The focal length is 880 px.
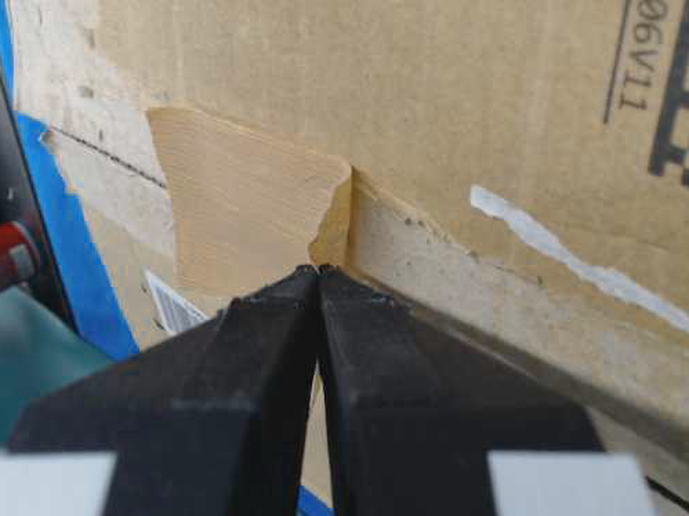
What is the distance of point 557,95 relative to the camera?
106 millimetres

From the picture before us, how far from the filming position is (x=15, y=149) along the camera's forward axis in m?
0.574

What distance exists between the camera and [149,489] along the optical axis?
6.5 centimetres

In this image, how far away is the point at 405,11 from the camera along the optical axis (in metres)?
0.121

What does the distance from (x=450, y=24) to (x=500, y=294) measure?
40 millimetres

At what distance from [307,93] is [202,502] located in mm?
93

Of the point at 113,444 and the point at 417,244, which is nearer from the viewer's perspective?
the point at 113,444

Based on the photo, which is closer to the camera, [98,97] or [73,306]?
[98,97]

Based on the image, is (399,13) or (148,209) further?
(148,209)

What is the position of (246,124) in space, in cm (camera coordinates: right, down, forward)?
(-1.9, -2.6, 17.3)

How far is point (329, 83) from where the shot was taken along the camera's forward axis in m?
0.139

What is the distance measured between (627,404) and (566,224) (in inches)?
1.06

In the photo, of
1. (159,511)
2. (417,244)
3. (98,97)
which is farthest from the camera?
(98,97)

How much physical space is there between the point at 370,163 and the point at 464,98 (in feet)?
0.085

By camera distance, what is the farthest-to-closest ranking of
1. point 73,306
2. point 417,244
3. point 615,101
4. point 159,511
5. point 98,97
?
point 73,306
point 98,97
point 417,244
point 615,101
point 159,511

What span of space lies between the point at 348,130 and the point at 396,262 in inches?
1.22

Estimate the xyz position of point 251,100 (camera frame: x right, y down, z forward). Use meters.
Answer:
(-0.017, -0.028, 0.157)

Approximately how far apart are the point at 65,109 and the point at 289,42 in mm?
98

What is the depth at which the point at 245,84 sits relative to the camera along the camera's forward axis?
0.158m

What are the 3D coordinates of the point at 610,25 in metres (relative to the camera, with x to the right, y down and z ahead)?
(0.029, -0.026, 0.097)

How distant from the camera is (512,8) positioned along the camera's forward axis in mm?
106

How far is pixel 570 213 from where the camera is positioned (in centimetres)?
11.2

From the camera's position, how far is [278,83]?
0.491 feet
